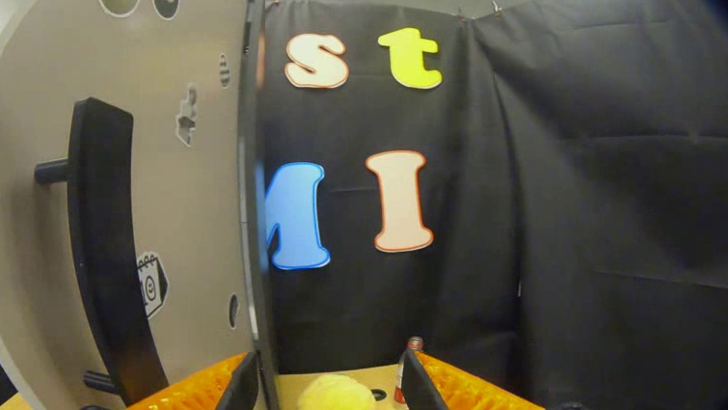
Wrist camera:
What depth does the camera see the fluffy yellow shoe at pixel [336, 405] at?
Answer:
In this image, the depth of the fluffy yellow shoe at pixel [336, 405] is roughly 45.2 cm.
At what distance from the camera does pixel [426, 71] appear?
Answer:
Measured from the camera, pixel [426, 71] is 80.4 cm away.
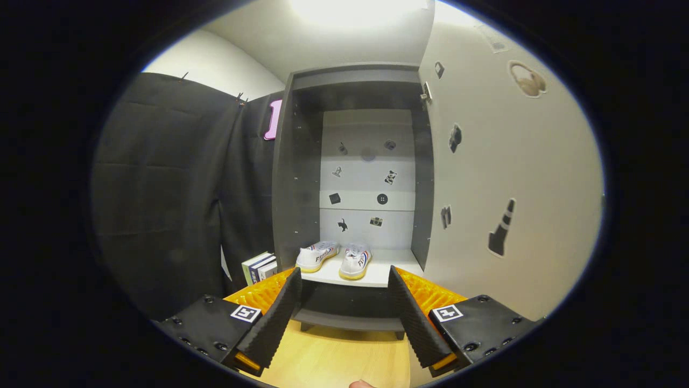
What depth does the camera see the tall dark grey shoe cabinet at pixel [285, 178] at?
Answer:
In this image, the depth of the tall dark grey shoe cabinet at pixel [285, 178] is roughly 39.0 cm.
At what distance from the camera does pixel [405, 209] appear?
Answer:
Measured from the camera, pixel [405, 209] is 59.7 cm away.
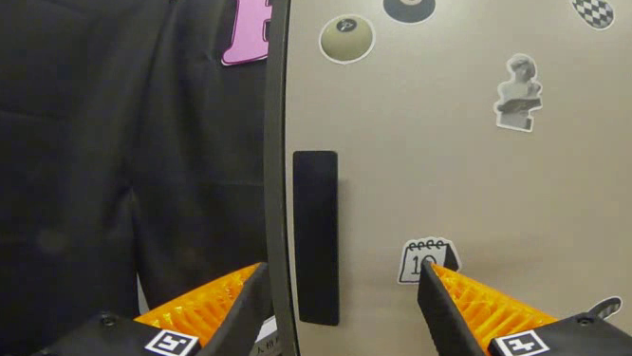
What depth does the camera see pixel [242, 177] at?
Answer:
In this image, the depth of pixel [242, 177] is roughly 84.1 cm.
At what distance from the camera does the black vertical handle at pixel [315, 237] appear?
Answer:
Measured from the camera, the black vertical handle at pixel [315, 237] is 22.4 cm away.
